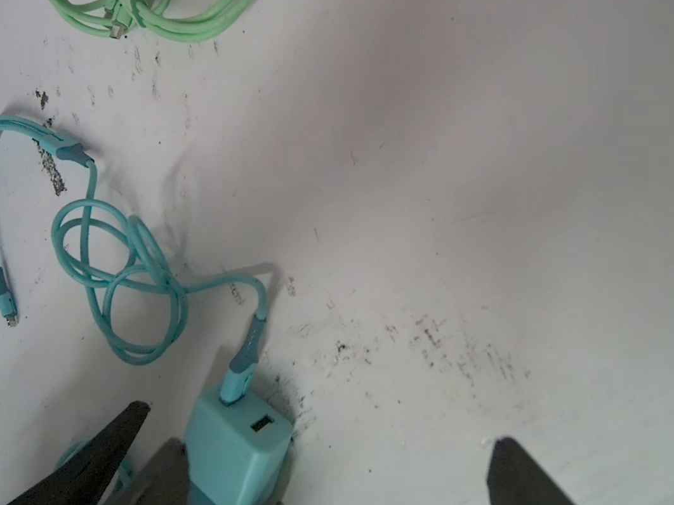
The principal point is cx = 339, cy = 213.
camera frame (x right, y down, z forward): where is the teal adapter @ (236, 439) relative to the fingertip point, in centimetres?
(-4.2, 3.4, 7.8)

